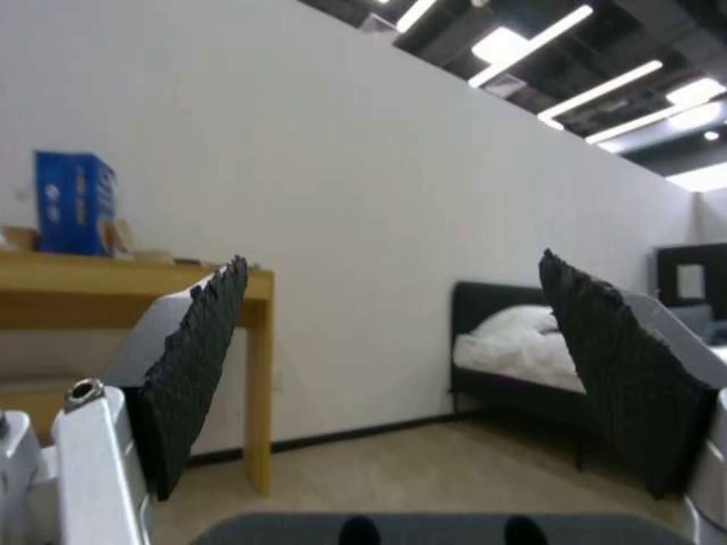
Input: camera to the surface at (82,109) longer than camera to the surface at (483,340)?
Output: No
Input: Could you estimate how far the surface at (375,293) is from the camera? Round it. Tell me briefly.
Output: The surface at (375,293) is at a depth of 2.5 metres.
Input: Depth estimate for the blue box at (74,200), please. Round it. Use a full sentence.
Output: In camera coordinates, the blue box at (74,200) has a depth of 1.4 metres.
Input: Is the surface at (442,460) or is the surface at (455,273) the farther one from the camera? Use a full sentence.
Output: Ranking the surface at (442,460) and the surface at (455,273) by depth, the farther comes out as the surface at (455,273).
Input: If I'm looking through this camera, how far away is the surface at (400,275)? Round it. Use a full sentence.
Output: In camera coordinates, the surface at (400,275) has a depth of 2.6 metres.
Input: What depth does the camera see the surface at (458,337) at? Round it. Use a full sentence.
Output: The range from the camera to the surface at (458,337) is 2.9 metres.
